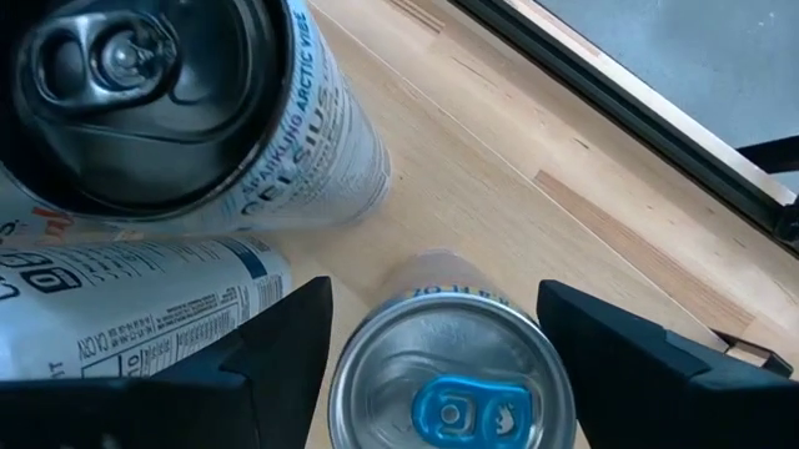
Euclidean distance, fingertips → the silver beverage can near 190,116? Answer: 73mm.
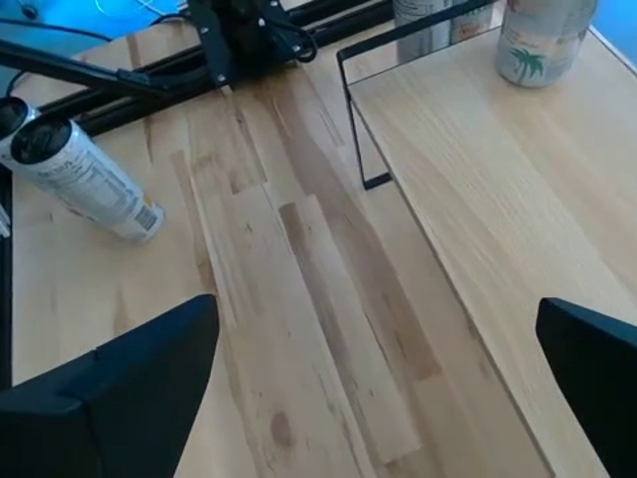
Euclidean distance, fingertips → the white can near 426,40? Answer: 328mm.
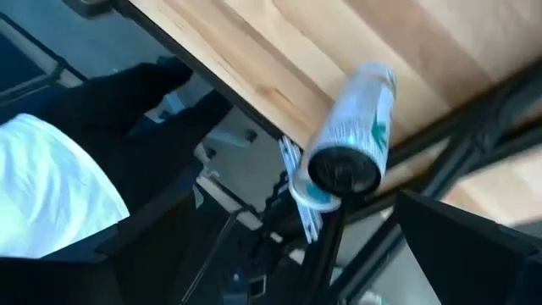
Euclidean distance, fingertips → the white canned beverage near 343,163? Answer: 100mm.
